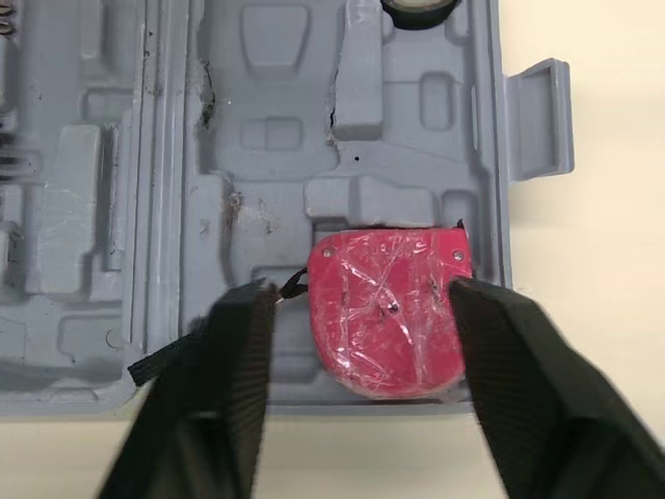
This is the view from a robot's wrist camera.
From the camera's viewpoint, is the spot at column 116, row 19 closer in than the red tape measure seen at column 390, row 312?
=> no
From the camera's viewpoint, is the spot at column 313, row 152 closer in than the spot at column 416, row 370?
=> no
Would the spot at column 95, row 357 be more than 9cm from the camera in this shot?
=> yes
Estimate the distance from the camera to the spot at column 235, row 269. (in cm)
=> 15.4
